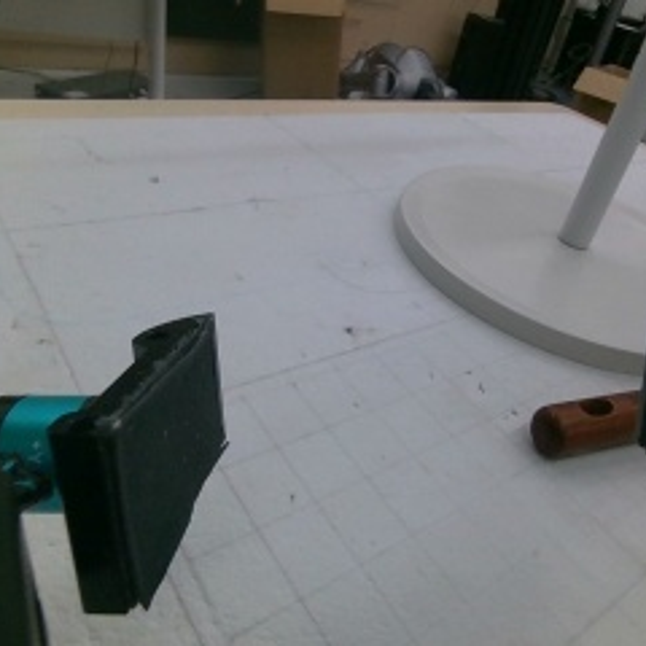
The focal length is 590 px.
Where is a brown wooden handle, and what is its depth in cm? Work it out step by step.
Pixel: (577, 426)
Endpoints: (582, 399), (591, 449)
Size in pixels = √((591 - 582)² + (449 - 399)²) = 51 px
Actual size ≈ 1.8 cm
Depth = focal length × actual size / size in pixels = 590 × 1.8 / 51 = 20.8 cm
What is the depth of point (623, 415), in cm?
21.4
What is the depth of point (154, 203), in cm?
30.3
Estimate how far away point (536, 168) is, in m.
0.485
